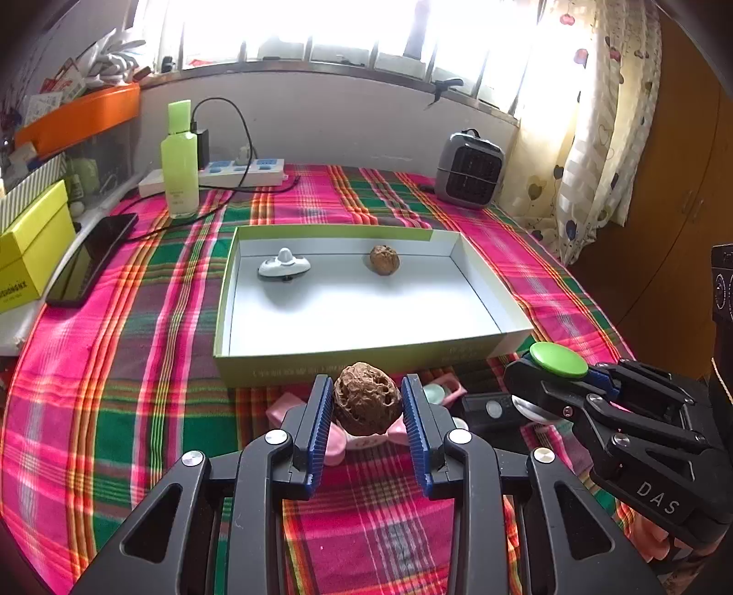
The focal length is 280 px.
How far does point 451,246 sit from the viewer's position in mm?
313

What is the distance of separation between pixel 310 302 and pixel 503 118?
74.7cm

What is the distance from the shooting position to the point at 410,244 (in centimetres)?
29.8

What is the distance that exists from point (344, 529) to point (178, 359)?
0.515ft

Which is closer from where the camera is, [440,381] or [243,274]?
[440,381]

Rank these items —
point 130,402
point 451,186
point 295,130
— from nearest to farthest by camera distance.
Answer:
1. point 130,402
2. point 451,186
3. point 295,130

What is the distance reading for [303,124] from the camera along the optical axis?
498 millimetres

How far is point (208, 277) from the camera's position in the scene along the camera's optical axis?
0.230 m

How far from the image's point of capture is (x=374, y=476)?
145mm

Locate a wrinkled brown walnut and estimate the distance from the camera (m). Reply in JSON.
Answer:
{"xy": [365, 397], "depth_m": 0.103}

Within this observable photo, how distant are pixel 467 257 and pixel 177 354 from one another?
0.291 m

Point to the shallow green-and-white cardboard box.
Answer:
[348, 362]

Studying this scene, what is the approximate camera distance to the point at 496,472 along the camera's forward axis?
0.060 m

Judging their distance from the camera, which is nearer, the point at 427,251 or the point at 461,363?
the point at 461,363

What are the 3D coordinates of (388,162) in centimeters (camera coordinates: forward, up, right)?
(61.0, 35.6, 5.4)

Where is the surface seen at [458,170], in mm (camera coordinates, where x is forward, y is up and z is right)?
(421, 240, 157)

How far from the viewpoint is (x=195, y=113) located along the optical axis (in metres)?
0.397

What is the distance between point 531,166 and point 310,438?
819mm

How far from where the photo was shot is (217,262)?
24.4 cm

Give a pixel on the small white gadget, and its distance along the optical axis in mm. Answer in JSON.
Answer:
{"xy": [284, 266], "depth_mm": 223}
